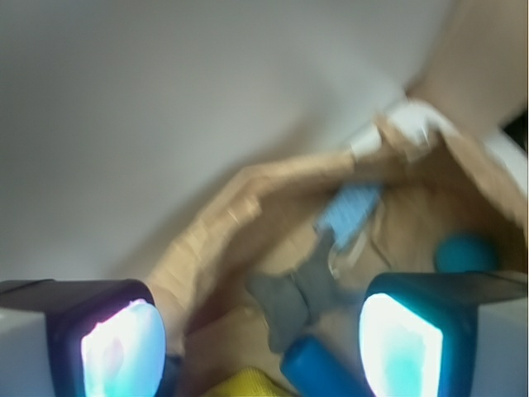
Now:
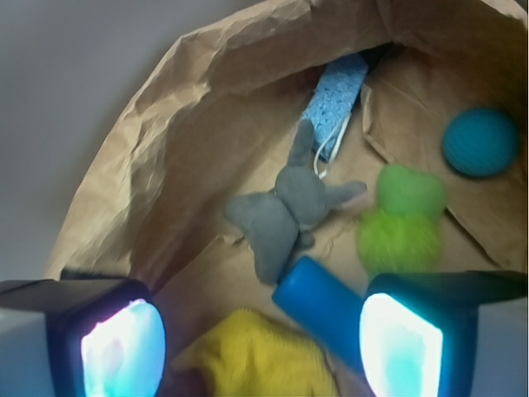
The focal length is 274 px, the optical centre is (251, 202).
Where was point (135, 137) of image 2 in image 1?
[200, 245]
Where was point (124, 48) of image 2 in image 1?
[195, 161]
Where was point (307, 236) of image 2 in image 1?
[314, 316]
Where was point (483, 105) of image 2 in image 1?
[474, 226]
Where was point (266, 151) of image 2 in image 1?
[287, 233]
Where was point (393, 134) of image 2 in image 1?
[396, 238]
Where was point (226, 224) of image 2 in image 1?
[246, 293]
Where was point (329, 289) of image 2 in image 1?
[327, 369]
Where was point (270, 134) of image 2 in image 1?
[293, 219]
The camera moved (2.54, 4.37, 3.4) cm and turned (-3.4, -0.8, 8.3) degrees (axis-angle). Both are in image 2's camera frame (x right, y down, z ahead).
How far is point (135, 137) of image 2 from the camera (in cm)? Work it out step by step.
Same point in image 1: (200, 245)
Lens distortion: small
With the camera's turn undone = (200, 245) rotated by (3.4, 0.8, -8.3) degrees = (210, 235)
Disparity in y = 235 - 137 = 98 px
Pixels from centre = 235 - 202 = 33 px
Depth = (focal length · move down - pixels from centre · move ahead) / disparity = (274 · 4.37 - 33 · 3.4) / 98 = (1197.38 - 112.2) / 98 = 1085.18 / 98 = 11.1 cm
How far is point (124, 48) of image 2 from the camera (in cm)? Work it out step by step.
Same point in image 1: (195, 161)
Lens distortion: too large to triangulate
Depth by eye ≈ 12.1 cm
